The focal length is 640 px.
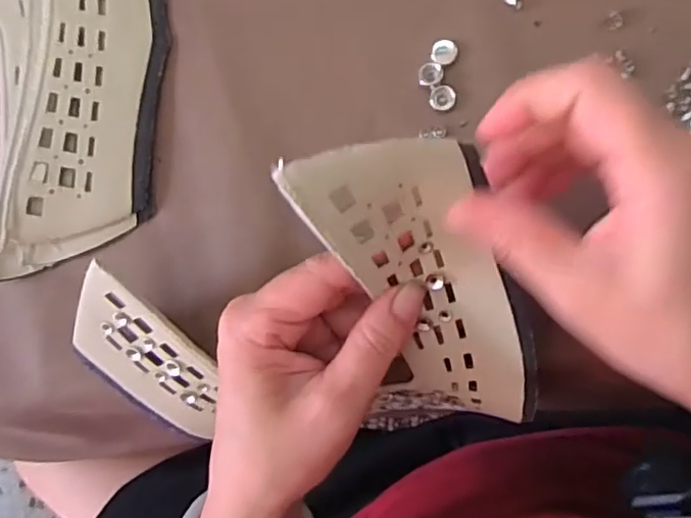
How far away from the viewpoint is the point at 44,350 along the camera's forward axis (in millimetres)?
334

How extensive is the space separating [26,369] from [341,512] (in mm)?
245

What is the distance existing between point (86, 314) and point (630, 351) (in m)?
0.238

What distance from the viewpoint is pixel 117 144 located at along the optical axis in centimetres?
31.5

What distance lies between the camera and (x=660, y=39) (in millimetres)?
283

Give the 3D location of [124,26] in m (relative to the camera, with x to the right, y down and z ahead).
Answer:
(-0.109, -0.115, 0.314)

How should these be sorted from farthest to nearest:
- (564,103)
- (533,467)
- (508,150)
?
(533,467) > (508,150) > (564,103)

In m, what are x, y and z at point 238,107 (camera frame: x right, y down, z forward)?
(-0.053, -0.075, 0.316)

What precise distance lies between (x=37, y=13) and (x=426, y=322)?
0.242m

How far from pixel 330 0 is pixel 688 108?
17.2 cm

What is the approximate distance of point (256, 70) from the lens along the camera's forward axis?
1.034ft

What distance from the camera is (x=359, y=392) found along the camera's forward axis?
24.9 centimetres

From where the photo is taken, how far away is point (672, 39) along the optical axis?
28.2 cm

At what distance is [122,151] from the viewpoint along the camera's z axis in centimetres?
31.6

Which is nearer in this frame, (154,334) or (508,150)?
(508,150)

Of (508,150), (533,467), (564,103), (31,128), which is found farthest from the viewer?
(533,467)

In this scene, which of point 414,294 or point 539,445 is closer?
point 414,294

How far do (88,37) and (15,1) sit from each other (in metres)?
0.049

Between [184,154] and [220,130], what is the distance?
23 mm

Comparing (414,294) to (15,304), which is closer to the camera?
(414,294)

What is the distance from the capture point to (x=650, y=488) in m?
0.284

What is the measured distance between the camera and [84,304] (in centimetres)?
30.2

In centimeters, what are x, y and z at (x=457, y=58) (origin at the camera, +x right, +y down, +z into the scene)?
(5.2, -9.4, 29.8)
